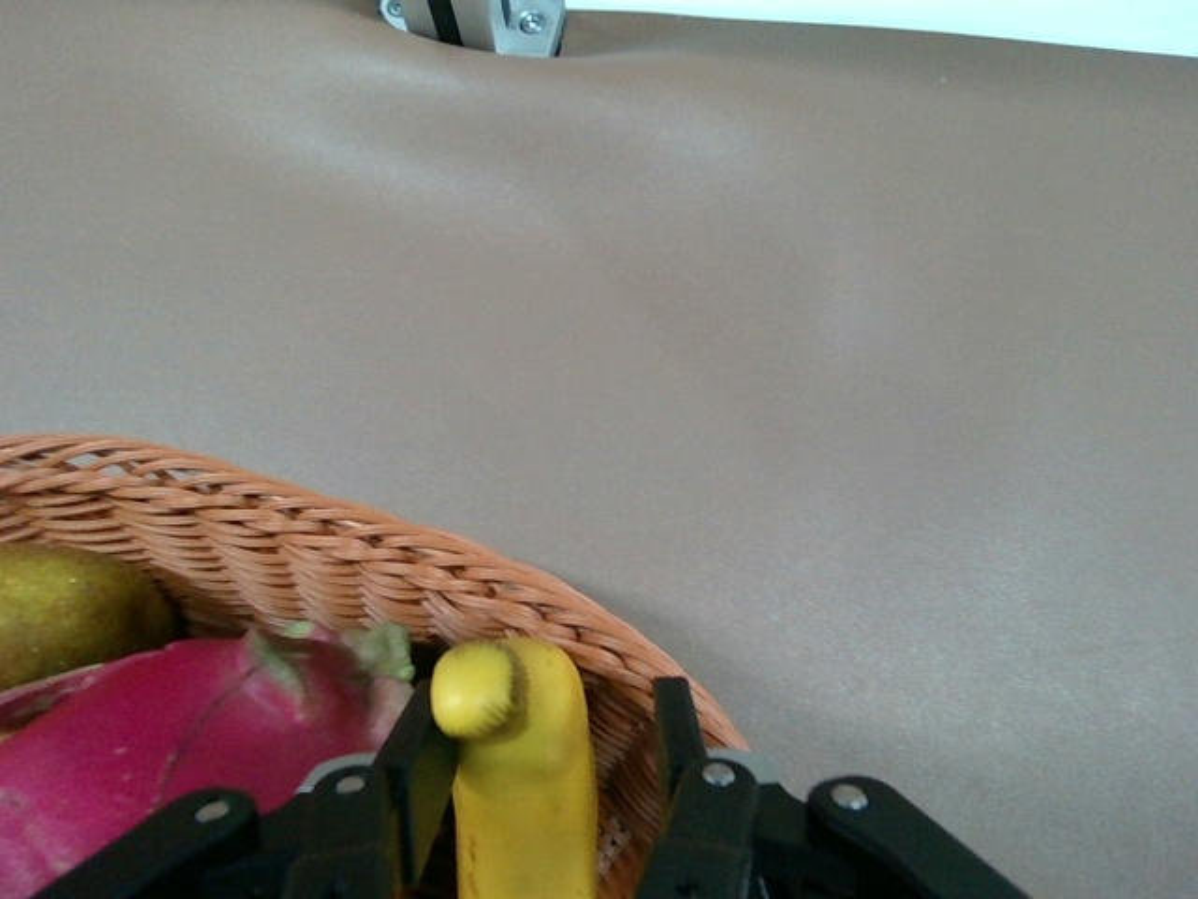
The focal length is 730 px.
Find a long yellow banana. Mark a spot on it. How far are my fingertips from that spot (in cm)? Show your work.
Where the fingertips would meet: at (555, 716), depth: about 16.4 cm
Long yellow banana: at (510, 697), depth: about 14.5 cm
Forward = object depth - fingertip depth = 14.5 - 16.4 = -1.9 cm
Right of the fingertips: about -0.8 cm
Down from the fingertips: about -1.1 cm
Straight-line distance = sqrt(forward^2 + right^2 + down^2) = sqrt((-1.9)^2 + (-0.8)^2 + (-1.1)^2) = 2.3 cm
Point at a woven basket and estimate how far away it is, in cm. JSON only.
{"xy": [244, 547], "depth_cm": 20.7}
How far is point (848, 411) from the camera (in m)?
0.269
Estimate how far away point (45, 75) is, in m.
0.323
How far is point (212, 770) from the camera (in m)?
0.154
